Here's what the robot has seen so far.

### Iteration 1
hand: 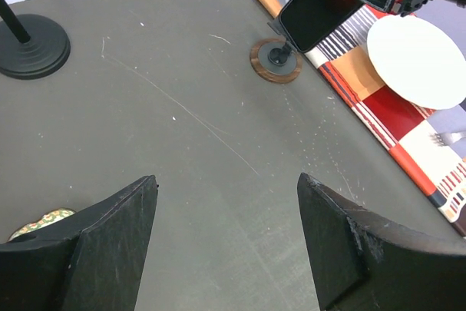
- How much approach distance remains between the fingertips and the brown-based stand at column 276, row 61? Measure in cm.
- 36.2 cm

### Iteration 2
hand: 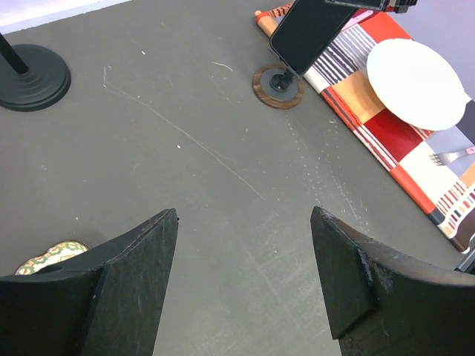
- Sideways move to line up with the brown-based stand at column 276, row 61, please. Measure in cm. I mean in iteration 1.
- right: 8.6 cm
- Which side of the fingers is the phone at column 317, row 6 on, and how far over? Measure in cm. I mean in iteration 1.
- right: 12.4 cm
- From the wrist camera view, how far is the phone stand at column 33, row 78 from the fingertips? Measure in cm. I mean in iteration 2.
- 43.0 cm
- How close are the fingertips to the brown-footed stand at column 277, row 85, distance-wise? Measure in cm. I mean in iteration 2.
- 40.7 cm
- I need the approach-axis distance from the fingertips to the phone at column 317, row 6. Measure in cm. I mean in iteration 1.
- 32.8 cm
